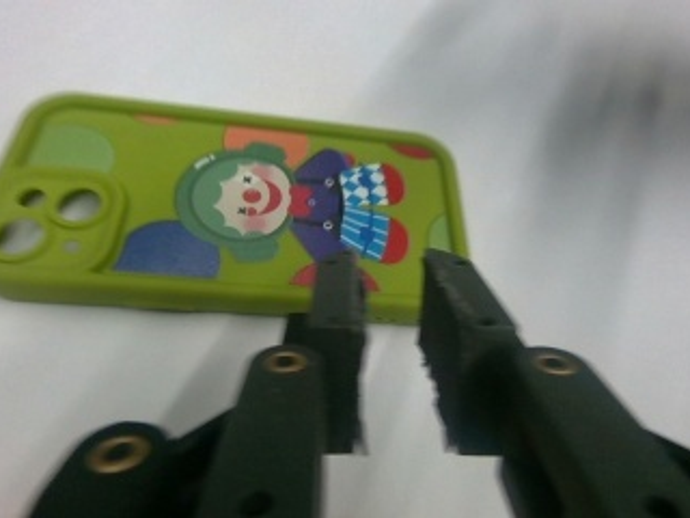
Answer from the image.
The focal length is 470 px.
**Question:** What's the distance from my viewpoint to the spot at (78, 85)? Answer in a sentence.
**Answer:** Looking through the camera, the spot at (78, 85) is about 0.185 m away.

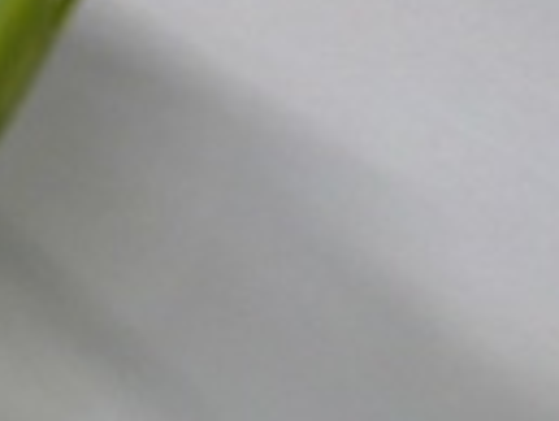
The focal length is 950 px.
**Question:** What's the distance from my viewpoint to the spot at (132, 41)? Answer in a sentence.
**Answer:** Looking through the camera, the spot at (132, 41) is about 0.244 m away.

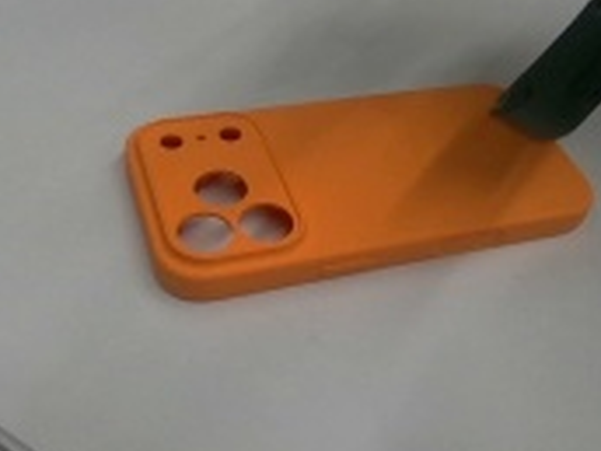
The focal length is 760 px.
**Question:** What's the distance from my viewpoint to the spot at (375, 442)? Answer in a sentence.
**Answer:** Looking through the camera, the spot at (375, 442) is about 0.201 m away.

